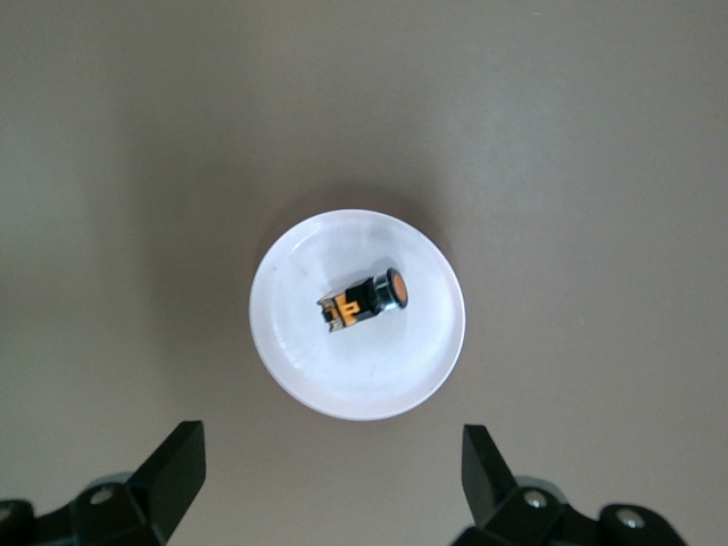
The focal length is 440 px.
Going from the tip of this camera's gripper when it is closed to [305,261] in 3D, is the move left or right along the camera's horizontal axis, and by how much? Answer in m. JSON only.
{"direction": "left", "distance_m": 0.043}

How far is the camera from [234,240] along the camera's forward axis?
15.51 inches

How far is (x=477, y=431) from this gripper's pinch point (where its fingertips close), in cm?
5.3

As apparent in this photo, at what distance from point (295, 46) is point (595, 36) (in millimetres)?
229

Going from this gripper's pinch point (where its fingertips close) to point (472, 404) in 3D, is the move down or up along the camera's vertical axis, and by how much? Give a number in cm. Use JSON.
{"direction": "down", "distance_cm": 5.6}

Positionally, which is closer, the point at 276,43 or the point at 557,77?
the point at 557,77

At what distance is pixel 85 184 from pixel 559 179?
41.5 centimetres

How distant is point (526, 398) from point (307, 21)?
1.195ft

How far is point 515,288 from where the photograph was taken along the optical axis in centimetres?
36.7

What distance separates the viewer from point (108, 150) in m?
0.393

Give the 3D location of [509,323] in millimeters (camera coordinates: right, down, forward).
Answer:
(121, 42, 374)

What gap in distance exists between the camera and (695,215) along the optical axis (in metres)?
0.336

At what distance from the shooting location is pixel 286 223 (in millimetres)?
384

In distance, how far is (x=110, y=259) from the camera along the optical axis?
0.415 metres

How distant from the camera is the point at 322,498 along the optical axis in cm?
43.5

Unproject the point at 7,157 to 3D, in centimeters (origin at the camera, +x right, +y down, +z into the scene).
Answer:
(-33.6, -11.0, 40.8)

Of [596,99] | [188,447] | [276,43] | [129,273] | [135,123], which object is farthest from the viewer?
[129,273]

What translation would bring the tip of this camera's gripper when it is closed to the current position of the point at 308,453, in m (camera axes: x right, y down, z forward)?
(-0.046, 0.114, 0.263)

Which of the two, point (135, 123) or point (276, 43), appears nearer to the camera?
point (276, 43)

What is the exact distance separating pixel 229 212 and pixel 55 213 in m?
0.175

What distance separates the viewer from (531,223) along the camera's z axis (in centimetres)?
35.5

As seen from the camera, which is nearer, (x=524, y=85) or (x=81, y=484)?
(x=524, y=85)

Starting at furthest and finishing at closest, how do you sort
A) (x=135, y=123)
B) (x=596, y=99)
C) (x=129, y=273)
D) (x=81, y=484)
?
1. (x=81, y=484)
2. (x=129, y=273)
3. (x=135, y=123)
4. (x=596, y=99)

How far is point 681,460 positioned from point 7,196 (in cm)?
65.9

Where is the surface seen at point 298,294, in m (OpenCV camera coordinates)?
(-0.061, 0.017, 0.393)

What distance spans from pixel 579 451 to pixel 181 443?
369mm

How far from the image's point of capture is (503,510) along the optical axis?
102mm
